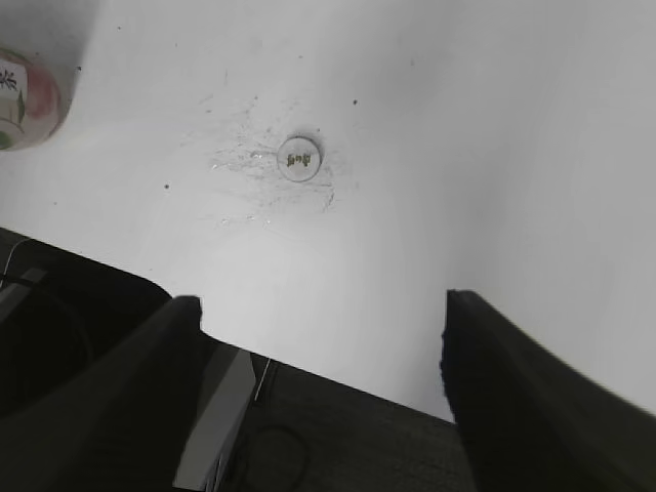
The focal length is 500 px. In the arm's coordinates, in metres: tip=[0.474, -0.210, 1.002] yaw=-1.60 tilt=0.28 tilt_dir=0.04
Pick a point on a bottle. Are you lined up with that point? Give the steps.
Bottle: pixel (31, 99)
Going straight down, the gripper lands at: (325, 215)
Offset right in the picture: about -0.172 m
Offset up in the picture: about 0.074 m
Picture right, in the arm's axes = (cos(yaw), sin(yaw)) = (cos(-1.60), sin(-1.60)) = (-0.029, -1.000)
Picture up, in the arm's axes = (-sin(yaw), cos(yaw)) = (1.000, -0.029)
Move = offset right * picture right + offset up * picture up = -0.172 * (-0.029, -1.000) + 0.074 * (1.000, -0.029) = (0.079, 0.170) m
New position = tip + move = (0.474, -0.210) + (0.079, 0.170) = (0.553, -0.040) m
Length of the move = sqrt(0.079^2 + 0.170^2) = 0.187 m
Lined up (within 0.02 m)? 0.187 >= 0.02, so no
